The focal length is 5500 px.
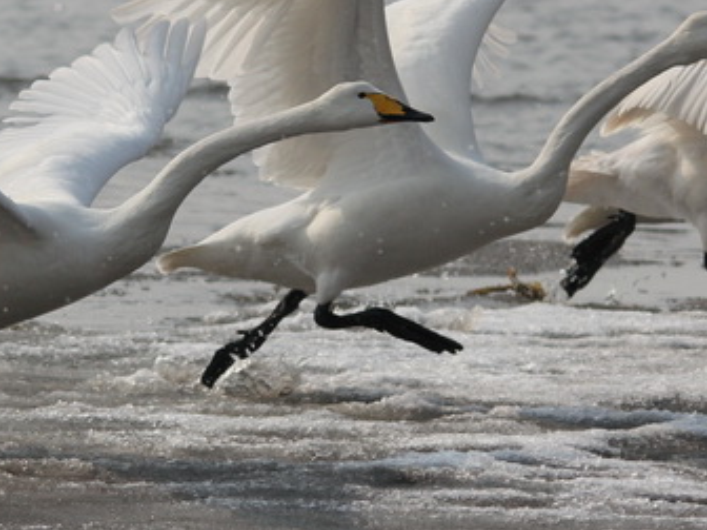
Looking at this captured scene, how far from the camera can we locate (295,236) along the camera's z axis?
18609mm

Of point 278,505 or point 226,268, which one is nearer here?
point 278,505

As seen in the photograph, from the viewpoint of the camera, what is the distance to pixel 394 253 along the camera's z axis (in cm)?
1808

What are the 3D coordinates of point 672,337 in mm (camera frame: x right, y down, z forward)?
(1162, 265, 20050)

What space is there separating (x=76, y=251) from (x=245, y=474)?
2.60 ft

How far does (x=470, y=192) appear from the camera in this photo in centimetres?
1758

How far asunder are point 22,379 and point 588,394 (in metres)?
1.83

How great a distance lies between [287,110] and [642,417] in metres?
1.50

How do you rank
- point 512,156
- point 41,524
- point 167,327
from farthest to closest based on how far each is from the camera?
point 512,156 → point 167,327 → point 41,524

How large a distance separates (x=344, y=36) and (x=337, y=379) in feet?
3.71

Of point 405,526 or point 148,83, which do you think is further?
point 148,83

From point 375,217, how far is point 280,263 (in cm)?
91

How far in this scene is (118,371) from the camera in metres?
17.9

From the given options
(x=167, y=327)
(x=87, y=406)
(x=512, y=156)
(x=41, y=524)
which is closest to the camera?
(x=41, y=524)

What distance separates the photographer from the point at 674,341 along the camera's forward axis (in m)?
19.9

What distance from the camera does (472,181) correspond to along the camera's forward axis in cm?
1766

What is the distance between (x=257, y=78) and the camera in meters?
18.8

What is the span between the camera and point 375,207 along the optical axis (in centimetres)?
1791

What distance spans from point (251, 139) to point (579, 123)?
2038 mm

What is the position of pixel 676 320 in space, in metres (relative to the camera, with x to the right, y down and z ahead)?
(1.22, 0.21, 20.80)

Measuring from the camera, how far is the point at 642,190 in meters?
22.5

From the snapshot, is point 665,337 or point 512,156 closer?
point 665,337

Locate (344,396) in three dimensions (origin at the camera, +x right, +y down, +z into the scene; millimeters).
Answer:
(-30, 422, 17640)
